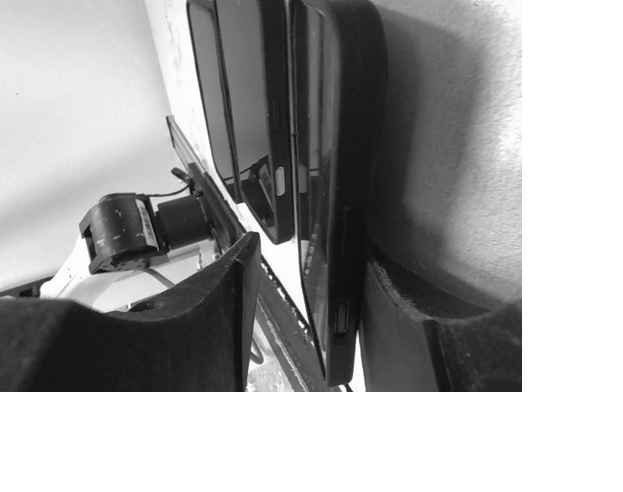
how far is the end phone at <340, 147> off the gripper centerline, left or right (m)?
right by 0.010 m
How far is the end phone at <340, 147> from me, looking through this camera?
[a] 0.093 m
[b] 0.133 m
a
